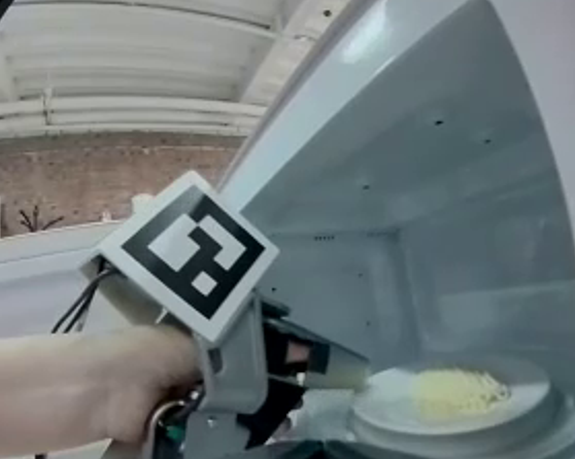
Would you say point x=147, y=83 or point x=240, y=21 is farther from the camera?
point x=147, y=83
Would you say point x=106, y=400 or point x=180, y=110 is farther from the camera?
point x=180, y=110
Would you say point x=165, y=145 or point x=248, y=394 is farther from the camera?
point x=165, y=145
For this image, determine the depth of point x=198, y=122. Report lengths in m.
2.57
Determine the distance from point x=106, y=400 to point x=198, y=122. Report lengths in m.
2.71
